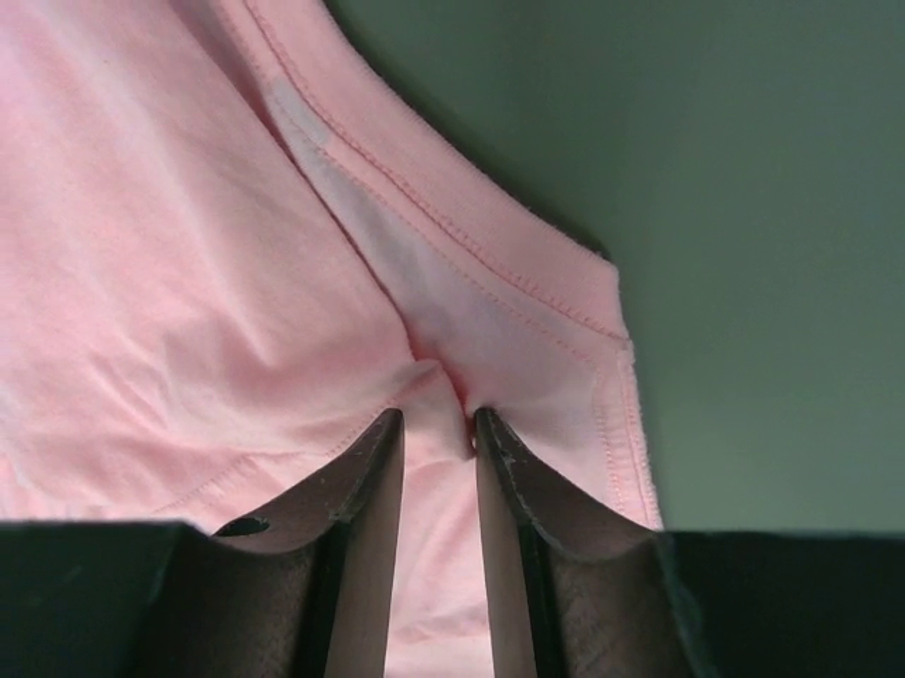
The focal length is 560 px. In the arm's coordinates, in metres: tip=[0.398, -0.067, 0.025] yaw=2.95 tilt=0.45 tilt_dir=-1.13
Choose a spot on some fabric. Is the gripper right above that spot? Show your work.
Fabric: pixel (256, 260)
Going straight down, the gripper lands at: (438, 418)
Error right in the picture: about -0.043 m
Error up in the picture: about 0.043 m
Picture right, in the arm's axes = (cos(yaw), sin(yaw)) = (cos(2.95), sin(2.95)) = (-0.982, 0.190)
Picture up, in the arm's axes = (-sin(yaw), cos(yaw)) = (-0.190, -0.982)
Move = error right * picture right + error up * picture up = -0.043 * (-0.982, 0.190) + 0.043 * (-0.190, -0.982) = (0.034, -0.050) m
New position = tip + move = (0.398, -0.067) + (0.034, -0.050) = (0.432, -0.117) m
Distance to move = sqrt(0.034^2 + (-0.050)^2) = 0.060 m
Lined up (within 0.02 m)? 0.060 >= 0.02, so no
